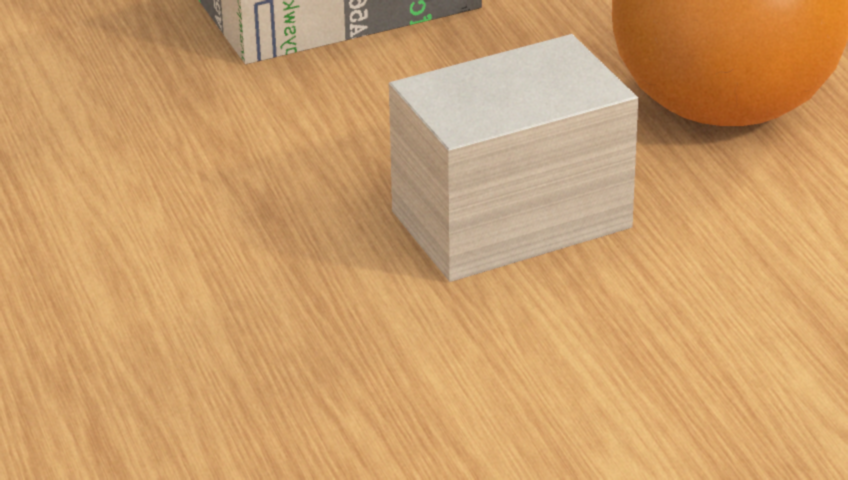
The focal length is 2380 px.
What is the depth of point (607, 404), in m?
0.72
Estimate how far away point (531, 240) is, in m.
0.78
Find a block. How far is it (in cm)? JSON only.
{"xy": [512, 155], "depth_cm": 75.3}
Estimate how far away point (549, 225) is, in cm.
77.7
